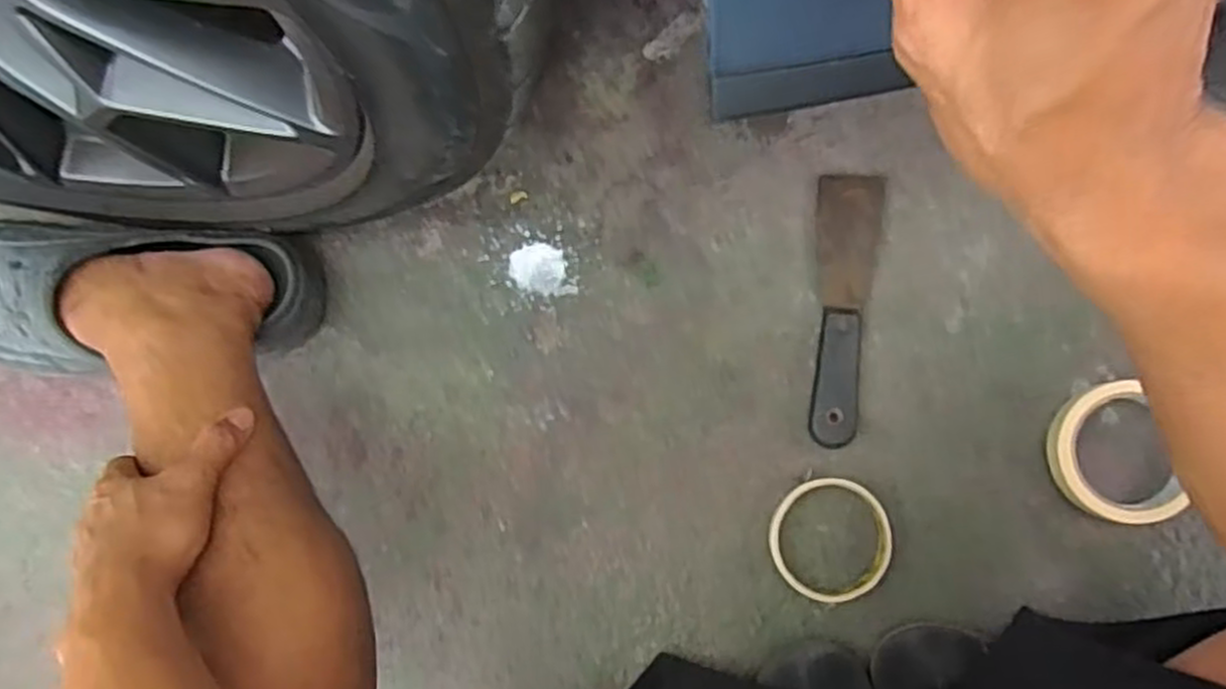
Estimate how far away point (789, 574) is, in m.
0.538
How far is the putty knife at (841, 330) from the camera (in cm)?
56.3
